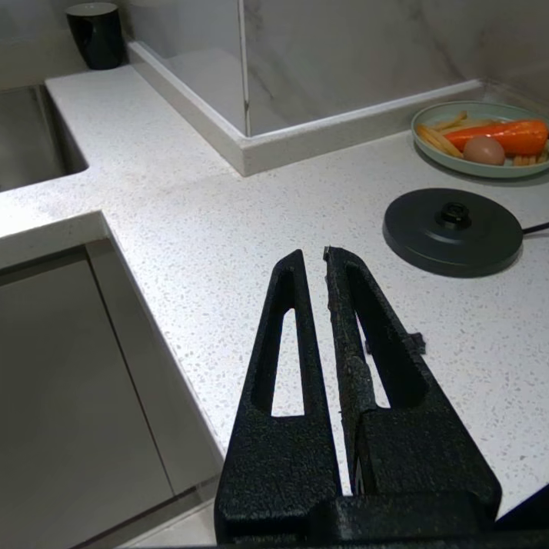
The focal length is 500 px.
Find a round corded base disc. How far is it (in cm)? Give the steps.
Position in the image: (452, 231)
Edge pixels: (383, 224), (522, 242)
Apparent size = √((522 − 383)² + (242 − 224)²) = 140 px
Real size ≈ 13.7 cm
Depth = focal length × real size ÷ apparent size = 500 × 13.7 ÷ 140 = 48.9 cm
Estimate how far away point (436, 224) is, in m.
0.505
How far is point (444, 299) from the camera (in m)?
0.447
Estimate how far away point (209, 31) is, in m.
0.591
